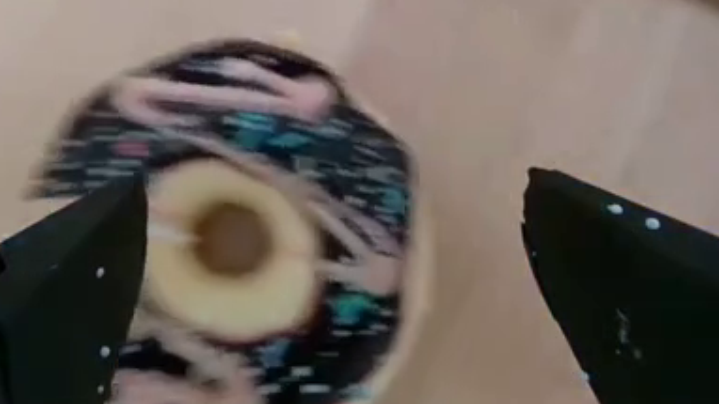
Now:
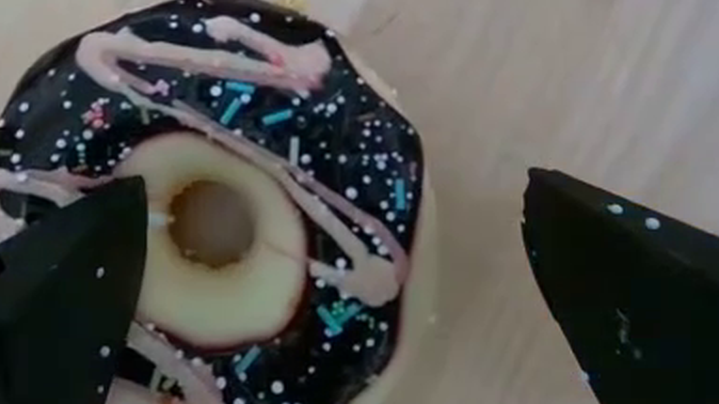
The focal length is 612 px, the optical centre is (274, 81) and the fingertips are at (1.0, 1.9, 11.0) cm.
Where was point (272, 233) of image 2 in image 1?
[286, 239]
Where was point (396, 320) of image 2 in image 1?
[398, 308]
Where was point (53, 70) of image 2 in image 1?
[91, 110]
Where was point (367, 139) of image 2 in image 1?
[366, 154]
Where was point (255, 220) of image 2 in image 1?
[270, 230]
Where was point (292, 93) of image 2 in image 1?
[297, 120]
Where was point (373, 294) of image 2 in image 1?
[376, 285]
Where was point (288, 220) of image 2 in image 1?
[299, 227]
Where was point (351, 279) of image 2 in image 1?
[354, 273]
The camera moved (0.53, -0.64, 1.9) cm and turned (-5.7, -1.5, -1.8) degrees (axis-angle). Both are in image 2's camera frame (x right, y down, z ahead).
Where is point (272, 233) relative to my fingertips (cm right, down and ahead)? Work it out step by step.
In image 1: (286, 239)
Lens distortion: small
Corrected for the turn = (286, 239) rotated by (5.7, 1.5, 1.8) degrees = (298, 176)
Parallax in y = 176 - 233 = -57 px
Pixels from centre = 176 - 81 = 95 px
Depth = (focal length * move down - pixels from centre * move ahead) / parallax = (612 * (-0.64) - 95 * 1.9) / (-57) = (-391.68 - 180.5) / (-57) = -572.18 / (-57) = 10.0 cm
Right of the camera = (x - centre x) * depth / focal length = (272 - 274) * 10.0 / 612 = 0.0 cm
Down from the camera = (y - centre y) * depth / focal length = (233 - 81) * 10.0 / 612 = 2.5 cm
Offset = (right, down, depth) - fingertips = (0.0, 2.5, 10.0) - (1.0, 1.9, 11.0) = (-1.0, 0.6, -1.0) cm
Is that point where the fingertips would close? yes
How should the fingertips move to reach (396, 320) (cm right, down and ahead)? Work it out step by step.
In image 1: (398, 308)
Lens distortion: small
Corrected for the turn = (398, 308) rotated by (5.7, 1.5, 1.8) degrees = (405, 246)
Parallax in y = 246 - 320 = -74 px
Pixels from centre = 246 - 81 = 165 px
Depth = (focal length * move down - pixels from centre * move ahead) / parallax = (612 * (-0.64) - 165 * 1.9) / (-74) = (-391.68 - 313.5) / (-74) = -705.18 / (-74) = 9.5 cm
Right of the camera = (x - centre x) * depth / focal length = (396 - 274) * 9.5 / 612 = 1.9 cm
Down from the camera = (y - centre y) * depth / focal length = (320 - 81) * 9.5 / 612 = 3.7 cm
Offset = (right, down, depth) - fingertips = (1.9, 3.7, 9.5) - (1.0, 1.9, 11.0) = (0.9, 1.8, -1.5) cm
Is that point where the fingertips would close? maybe
